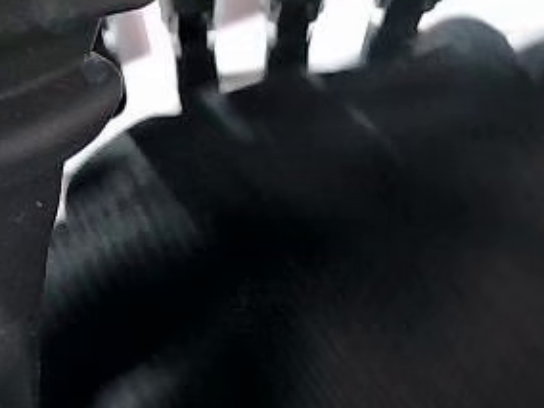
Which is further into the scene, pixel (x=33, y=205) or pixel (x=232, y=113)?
pixel (x=232, y=113)
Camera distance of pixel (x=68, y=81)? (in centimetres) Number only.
6.1
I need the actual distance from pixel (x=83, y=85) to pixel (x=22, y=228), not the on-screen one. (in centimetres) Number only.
1.6
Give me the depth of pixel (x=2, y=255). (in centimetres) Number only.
5.9
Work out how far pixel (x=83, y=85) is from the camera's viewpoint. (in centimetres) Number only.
6.2
